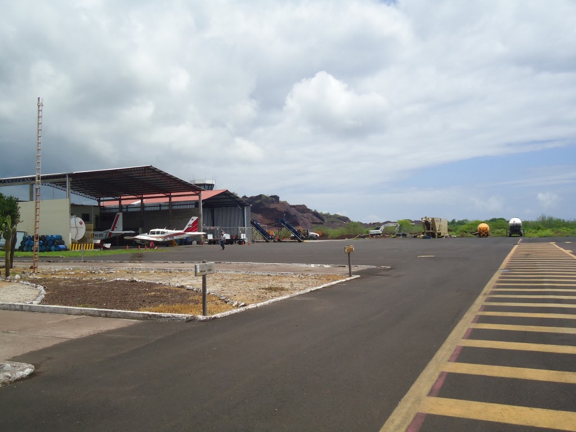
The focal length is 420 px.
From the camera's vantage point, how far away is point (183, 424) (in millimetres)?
4043

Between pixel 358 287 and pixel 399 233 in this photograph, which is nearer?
pixel 358 287

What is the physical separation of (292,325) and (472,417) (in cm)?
444

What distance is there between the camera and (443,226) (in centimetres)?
6469

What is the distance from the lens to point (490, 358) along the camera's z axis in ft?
19.2

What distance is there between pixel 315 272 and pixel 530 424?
49.4ft

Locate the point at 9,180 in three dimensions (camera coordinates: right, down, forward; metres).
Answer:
(-31.74, -4.00, 47.94)

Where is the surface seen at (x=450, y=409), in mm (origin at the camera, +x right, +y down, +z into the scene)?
(1650, 1965, 4281)

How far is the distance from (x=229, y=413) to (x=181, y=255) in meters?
30.5

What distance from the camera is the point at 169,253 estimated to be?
37625mm

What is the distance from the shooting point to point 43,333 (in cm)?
793

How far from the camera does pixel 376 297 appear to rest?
1131 cm

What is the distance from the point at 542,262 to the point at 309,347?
18.1 m

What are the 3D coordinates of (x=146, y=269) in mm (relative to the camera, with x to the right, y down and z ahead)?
(-7377, 2801, 21953)

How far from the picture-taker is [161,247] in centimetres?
5022

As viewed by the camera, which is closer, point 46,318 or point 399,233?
point 46,318

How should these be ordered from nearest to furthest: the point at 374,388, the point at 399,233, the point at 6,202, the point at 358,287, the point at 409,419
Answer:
the point at 409,419 < the point at 374,388 < the point at 358,287 < the point at 6,202 < the point at 399,233

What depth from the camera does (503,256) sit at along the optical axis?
24.8 meters

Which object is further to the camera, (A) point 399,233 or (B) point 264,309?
(A) point 399,233

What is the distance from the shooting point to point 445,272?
54.9ft

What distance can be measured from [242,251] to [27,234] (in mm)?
28217

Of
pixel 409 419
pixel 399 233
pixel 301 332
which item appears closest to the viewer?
pixel 409 419

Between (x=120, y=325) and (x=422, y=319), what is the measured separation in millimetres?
6083
